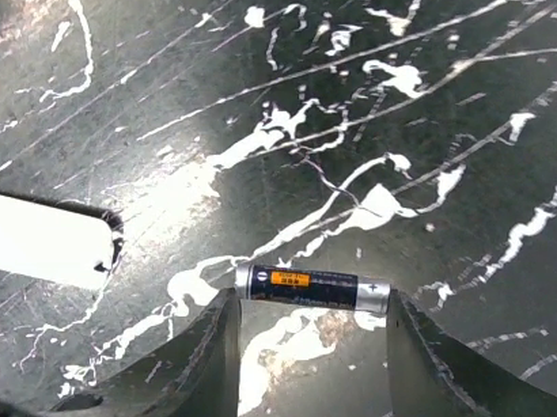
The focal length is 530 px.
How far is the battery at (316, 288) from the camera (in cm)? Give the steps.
Physical size ≈ 4.1 cm
Edge pixels: (236, 280), (387, 296)
Size in the image = √((387 − 236)² + (296 − 280)²) = 152 px
Distance = focal length × physical size ÷ size in the image = 530 × 4.1 ÷ 152 = 14.3 cm
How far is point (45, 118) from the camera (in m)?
0.182
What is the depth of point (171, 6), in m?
0.175
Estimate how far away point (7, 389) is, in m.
0.209
